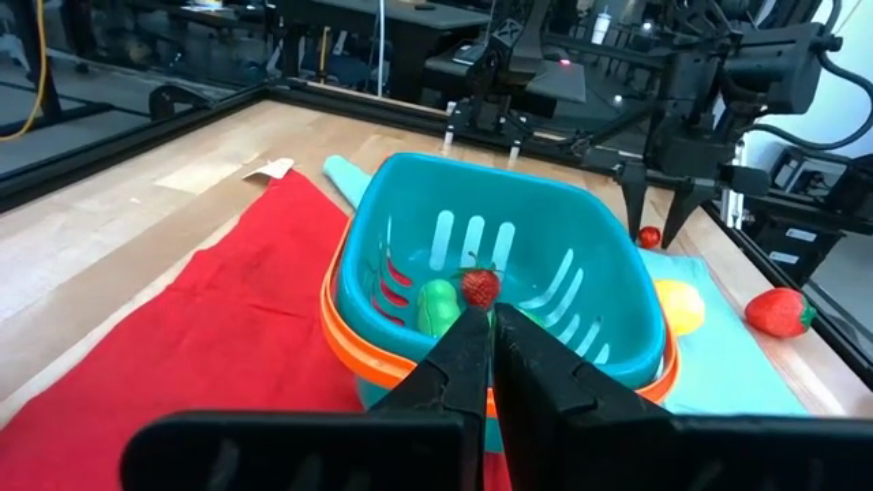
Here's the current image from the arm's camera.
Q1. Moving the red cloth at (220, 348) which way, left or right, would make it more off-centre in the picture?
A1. left

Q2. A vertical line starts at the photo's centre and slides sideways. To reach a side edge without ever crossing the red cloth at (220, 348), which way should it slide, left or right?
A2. right

